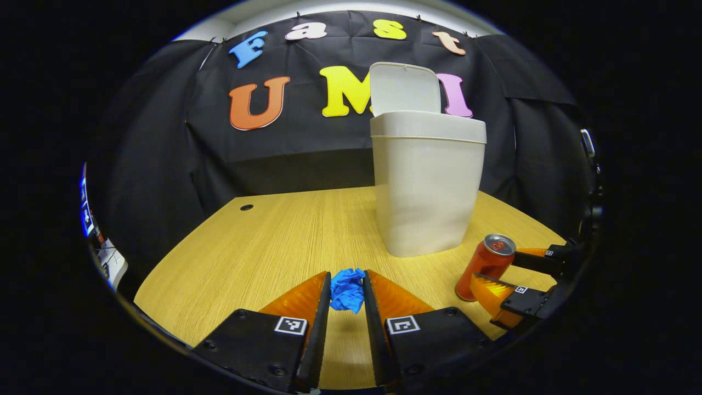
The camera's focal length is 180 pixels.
Say how far point (263, 137) is from point (380, 268). (Unit: metres) Digits only. -> 0.676
For point (396, 176) and point (293, 190), which is farther from the camera? -> point (293, 190)
What depth does the camera see point (380, 268) at? (Unit: metres) Digits only. -> 0.281
Would point (263, 137) be farther from the viewpoint than point (384, 203)? -> Yes.
Which of point (264, 233) and point (408, 139) is at the front, depth-wise? -> point (408, 139)
How far would I have to move to get from point (408, 139) to point (384, 203) in a straight line? (Unit: metres) Digits only. -> 0.134
